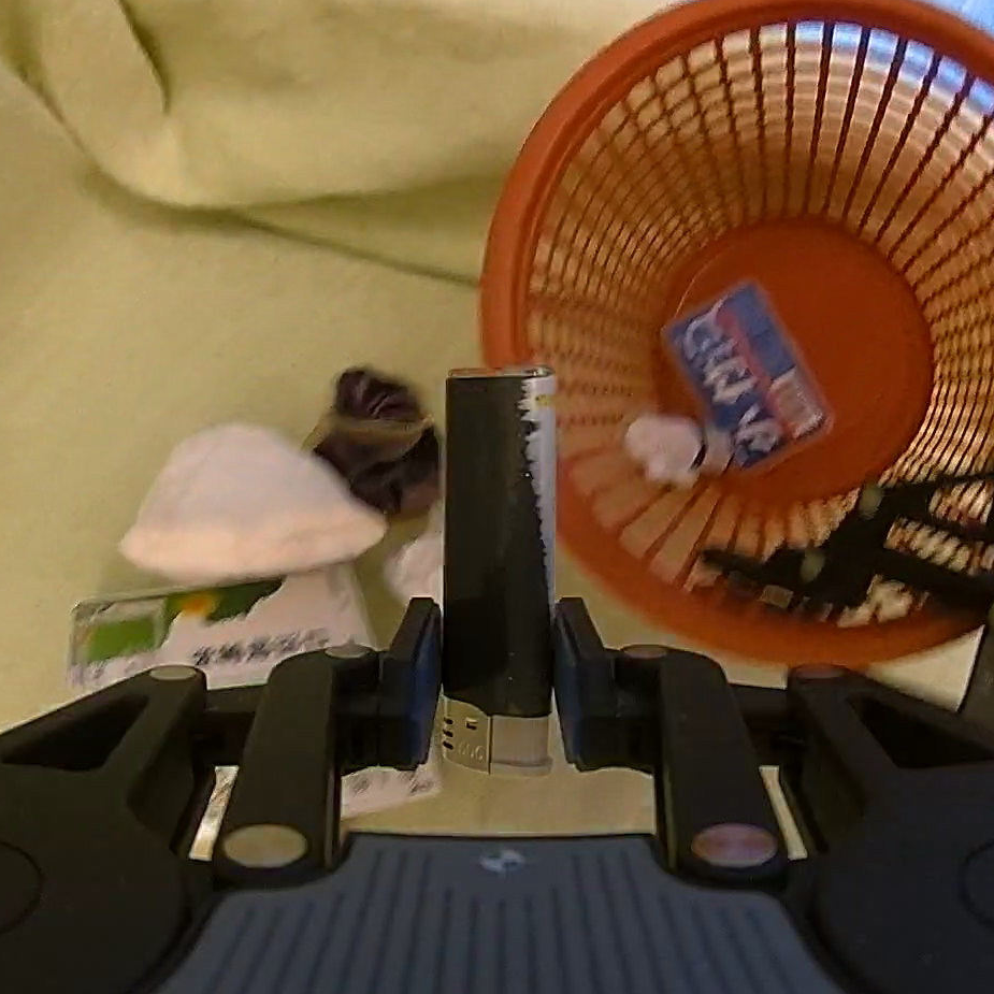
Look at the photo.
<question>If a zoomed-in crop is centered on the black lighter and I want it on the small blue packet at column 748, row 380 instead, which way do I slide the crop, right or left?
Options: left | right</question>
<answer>right</answer>
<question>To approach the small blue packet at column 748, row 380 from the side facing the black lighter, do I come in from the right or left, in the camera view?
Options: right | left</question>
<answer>left</answer>
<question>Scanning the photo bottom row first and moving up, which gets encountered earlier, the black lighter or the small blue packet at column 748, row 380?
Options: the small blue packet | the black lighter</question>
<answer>the black lighter</answer>
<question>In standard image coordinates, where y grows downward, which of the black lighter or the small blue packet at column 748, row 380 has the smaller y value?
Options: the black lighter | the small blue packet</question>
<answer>the small blue packet</answer>
